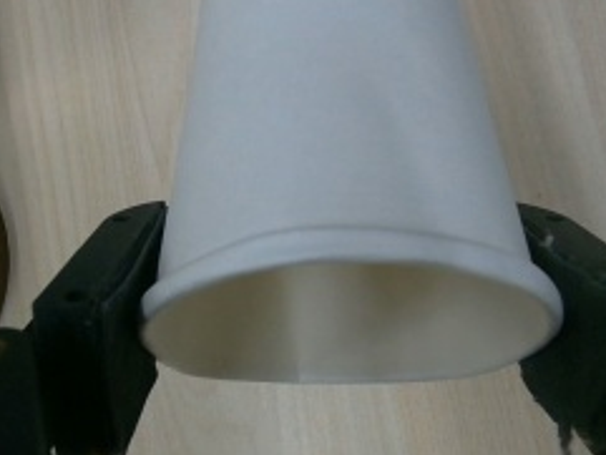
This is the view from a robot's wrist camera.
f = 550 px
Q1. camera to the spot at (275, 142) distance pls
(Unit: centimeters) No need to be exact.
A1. 6cm

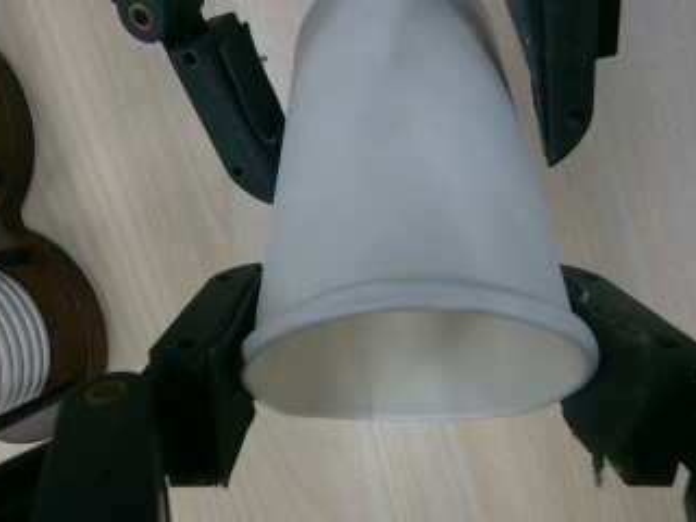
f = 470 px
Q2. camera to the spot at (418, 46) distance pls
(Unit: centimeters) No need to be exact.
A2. 8cm

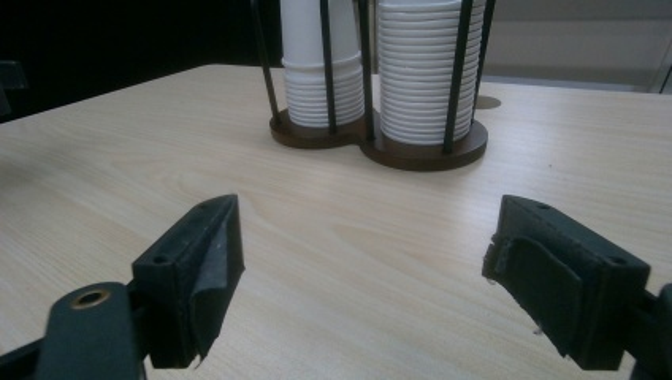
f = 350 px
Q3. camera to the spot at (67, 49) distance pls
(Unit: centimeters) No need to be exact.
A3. 104cm

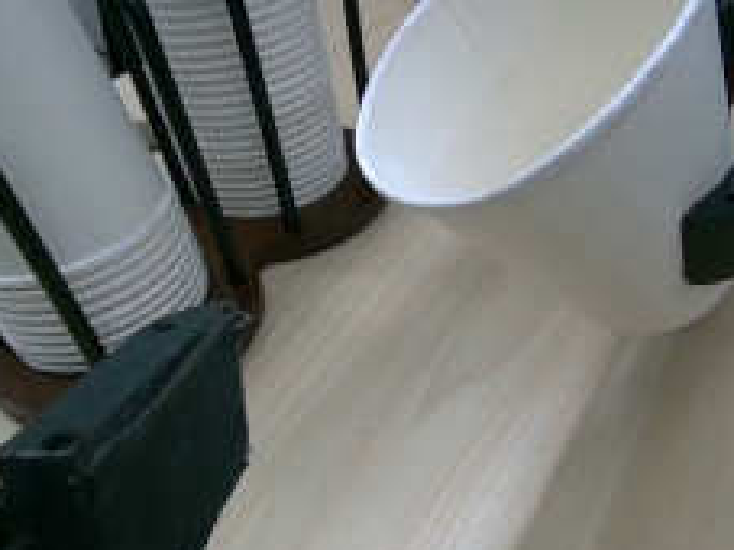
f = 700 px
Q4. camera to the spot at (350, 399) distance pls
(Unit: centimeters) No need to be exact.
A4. 25cm

